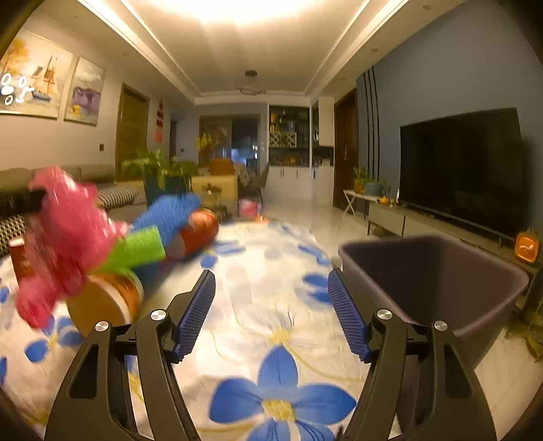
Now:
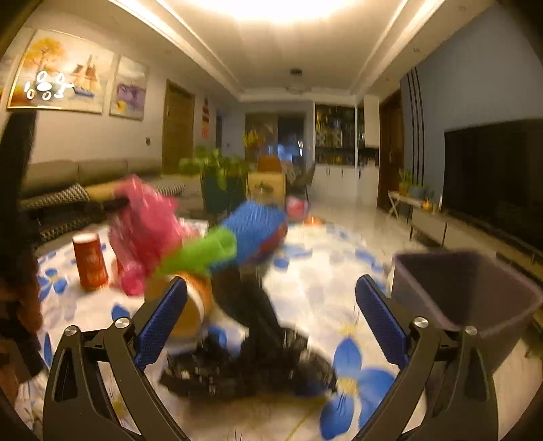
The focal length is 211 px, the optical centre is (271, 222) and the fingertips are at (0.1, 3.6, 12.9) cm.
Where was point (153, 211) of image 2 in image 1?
[69, 206]
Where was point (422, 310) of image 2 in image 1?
[379, 303]
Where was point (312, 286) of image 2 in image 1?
[239, 285]
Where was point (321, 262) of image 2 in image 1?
[255, 258]
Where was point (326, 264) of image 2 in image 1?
[260, 259]
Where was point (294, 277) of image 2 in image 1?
[220, 276]
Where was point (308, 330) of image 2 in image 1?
[228, 338]
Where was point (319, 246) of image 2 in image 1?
[256, 241]
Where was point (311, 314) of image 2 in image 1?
[234, 318]
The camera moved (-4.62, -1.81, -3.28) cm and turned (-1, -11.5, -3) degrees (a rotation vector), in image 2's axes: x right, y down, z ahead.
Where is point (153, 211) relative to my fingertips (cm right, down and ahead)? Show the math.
In image 1: (69, 206)
Lens distortion: too large to triangulate
Depth ≈ 18.8 cm
Right of the camera ≈ -11.8 cm
Down from the camera ≈ -1.1 cm
From the fingertips = (right, down, depth) - fingertips = (-11.8, -1.1, 18.8) - (0.1, 3.6, 12.9) = (-11.9, -4.7, 5.9) cm
Between the fingers? no
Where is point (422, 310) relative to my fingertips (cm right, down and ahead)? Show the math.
In image 1: (379, 303)
Lens distortion: too large to triangulate
Depth ≈ 18.2 cm
Right of the camera ≈ 17.5 cm
Down from the camera ≈ 10.2 cm
From the fingertips = (right, down, depth) - fingertips = (17.5, 10.2, 18.2) - (0.1, 3.6, 12.9) = (17.4, 6.6, 5.3) cm
Between the fingers? no
